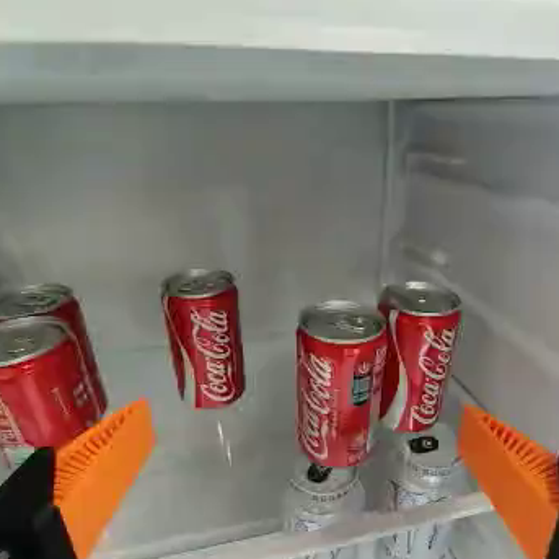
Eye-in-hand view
[request] I want the one farther from the camera, the single red can near 206,347 or the white ledge near 261,25.
[reply] The single red can, it's more distant.
[request] Could you tell me how long the single red can near 206,347 is in the real world?
[reply] 0.114 m.
[request] Estimate the single red can near 206,347's real width, not how big it looks in the image.
[reply] I'd say 0.054 m.
[request] What's the length of the vector from the white ledge near 261,25 to the single red can near 206,347?
[reply] It comes to 0.229 m.
